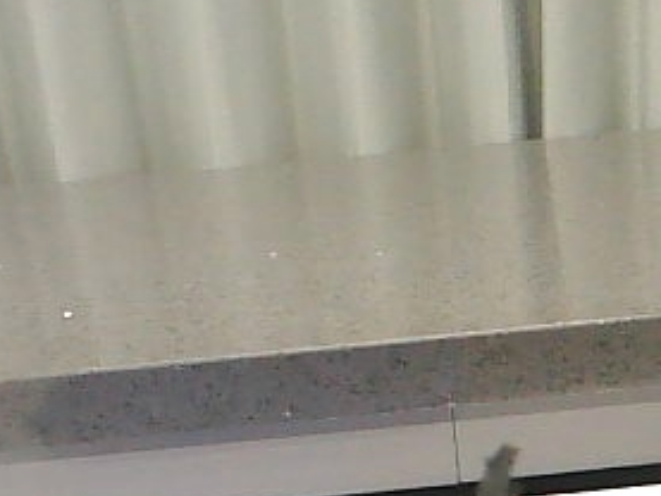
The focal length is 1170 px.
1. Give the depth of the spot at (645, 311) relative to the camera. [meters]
Roughly 0.593 m.
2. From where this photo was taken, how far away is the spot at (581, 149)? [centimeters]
I'd say 110.3 cm.
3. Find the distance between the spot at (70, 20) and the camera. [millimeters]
Depth: 1195 mm.
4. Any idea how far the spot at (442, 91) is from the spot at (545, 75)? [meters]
I get 0.104 m.
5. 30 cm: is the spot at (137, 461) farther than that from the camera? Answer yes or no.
yes
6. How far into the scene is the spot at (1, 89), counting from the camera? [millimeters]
Approximately 1226 mm.
